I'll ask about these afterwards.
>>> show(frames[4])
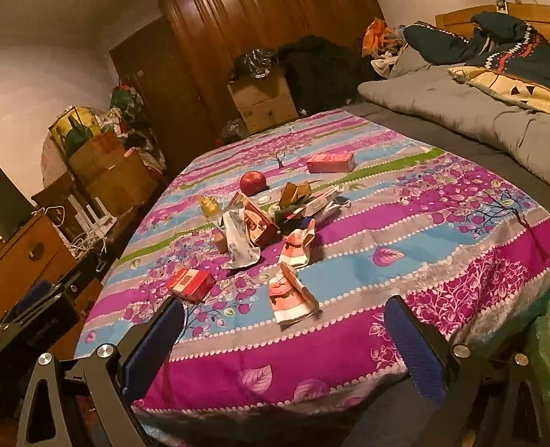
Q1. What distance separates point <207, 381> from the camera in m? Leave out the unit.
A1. 0.267

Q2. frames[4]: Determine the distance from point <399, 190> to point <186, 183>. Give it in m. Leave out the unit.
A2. 0.909

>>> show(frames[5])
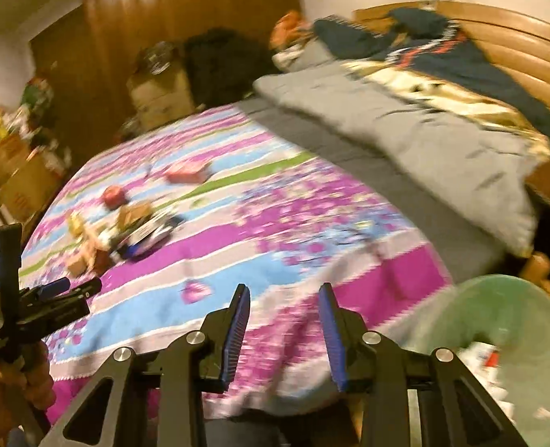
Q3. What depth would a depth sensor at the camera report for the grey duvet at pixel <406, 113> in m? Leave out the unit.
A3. 0.530

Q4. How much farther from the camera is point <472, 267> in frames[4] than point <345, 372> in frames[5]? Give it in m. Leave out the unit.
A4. 0.186

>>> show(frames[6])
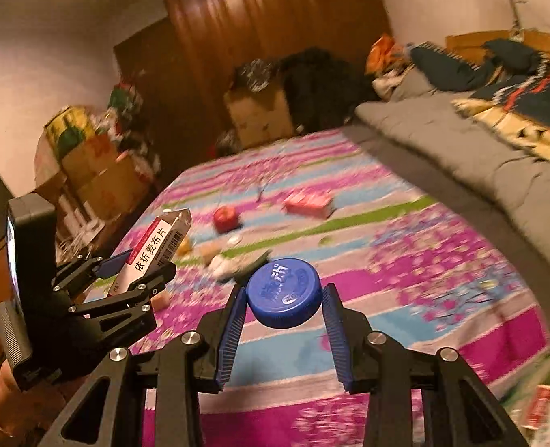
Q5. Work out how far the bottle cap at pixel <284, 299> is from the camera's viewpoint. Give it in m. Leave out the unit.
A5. 0.112

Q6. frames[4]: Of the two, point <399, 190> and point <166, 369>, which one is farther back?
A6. point <399, 190>

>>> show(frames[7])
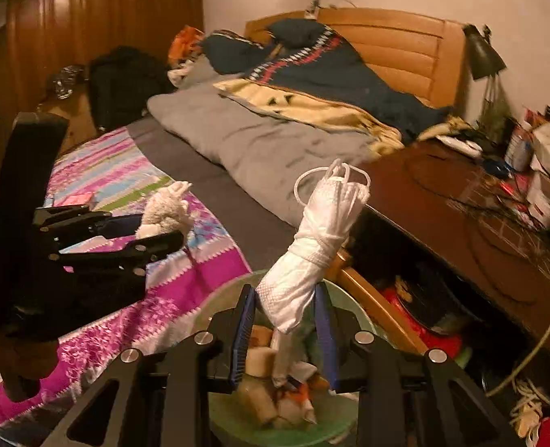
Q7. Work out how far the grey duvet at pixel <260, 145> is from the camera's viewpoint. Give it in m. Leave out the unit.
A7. 0.607

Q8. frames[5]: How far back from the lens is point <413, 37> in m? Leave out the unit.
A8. 0.759

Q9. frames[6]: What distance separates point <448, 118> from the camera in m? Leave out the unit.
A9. 0.714

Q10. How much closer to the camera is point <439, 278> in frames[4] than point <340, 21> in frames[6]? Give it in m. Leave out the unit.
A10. 1.389

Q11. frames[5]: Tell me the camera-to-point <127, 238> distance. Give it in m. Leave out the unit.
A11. 0.404

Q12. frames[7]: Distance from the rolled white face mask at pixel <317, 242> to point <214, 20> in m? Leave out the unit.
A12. 2.580

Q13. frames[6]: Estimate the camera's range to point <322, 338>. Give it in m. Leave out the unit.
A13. 0.338

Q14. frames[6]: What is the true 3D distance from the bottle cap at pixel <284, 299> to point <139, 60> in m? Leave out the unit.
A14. 3.267

